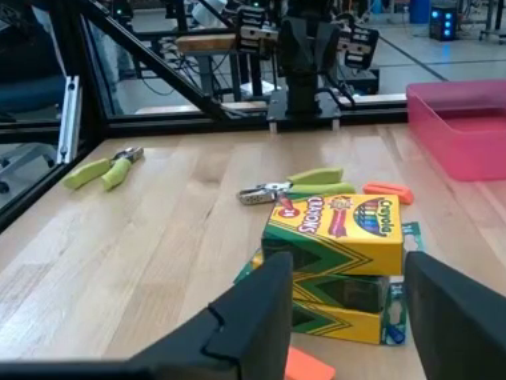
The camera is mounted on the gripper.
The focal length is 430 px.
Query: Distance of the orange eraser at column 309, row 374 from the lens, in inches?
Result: around 11 in
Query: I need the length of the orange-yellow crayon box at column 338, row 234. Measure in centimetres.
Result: around 9 cm
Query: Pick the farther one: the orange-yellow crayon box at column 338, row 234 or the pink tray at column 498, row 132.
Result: the pink tray
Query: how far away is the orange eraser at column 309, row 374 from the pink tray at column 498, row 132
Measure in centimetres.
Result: around 36 cm
